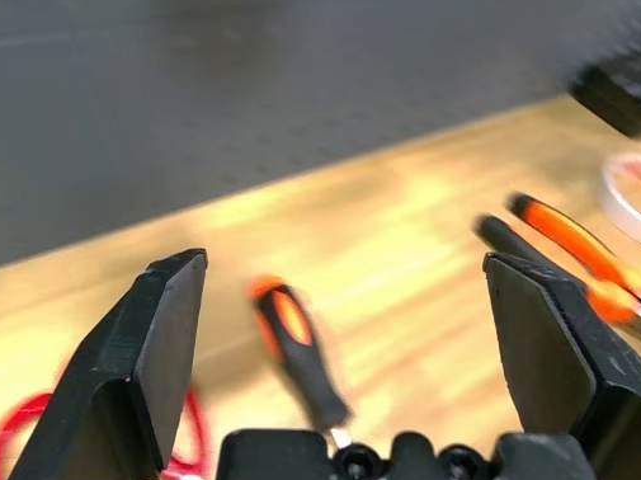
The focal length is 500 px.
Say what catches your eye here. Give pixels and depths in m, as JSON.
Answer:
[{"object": "screwdriver", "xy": [301, 356], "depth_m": 0.246}]

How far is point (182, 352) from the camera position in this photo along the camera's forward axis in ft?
0.349

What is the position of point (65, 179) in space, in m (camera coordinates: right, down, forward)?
(-0.130, -0.031, 0.251)

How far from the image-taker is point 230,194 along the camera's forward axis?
12.86 inches

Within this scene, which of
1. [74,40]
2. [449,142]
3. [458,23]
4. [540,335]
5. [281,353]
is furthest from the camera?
[449,142]

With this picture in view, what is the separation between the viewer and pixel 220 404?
9.45 inches

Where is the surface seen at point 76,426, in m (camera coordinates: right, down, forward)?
(-0.035, 0.027, 0.071)

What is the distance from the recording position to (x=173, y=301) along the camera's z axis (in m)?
0.102

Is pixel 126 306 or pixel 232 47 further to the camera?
pixel 232 47

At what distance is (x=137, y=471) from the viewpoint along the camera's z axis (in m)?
0.089

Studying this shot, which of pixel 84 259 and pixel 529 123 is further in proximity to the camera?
pixel 529 123

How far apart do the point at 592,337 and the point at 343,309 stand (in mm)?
207

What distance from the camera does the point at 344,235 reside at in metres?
0.323

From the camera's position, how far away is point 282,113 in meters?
0.300

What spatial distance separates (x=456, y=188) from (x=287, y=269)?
0.149 metres

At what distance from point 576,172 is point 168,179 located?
12.53 inches

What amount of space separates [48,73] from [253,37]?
0.098 meters

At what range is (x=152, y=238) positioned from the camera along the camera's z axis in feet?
0.979
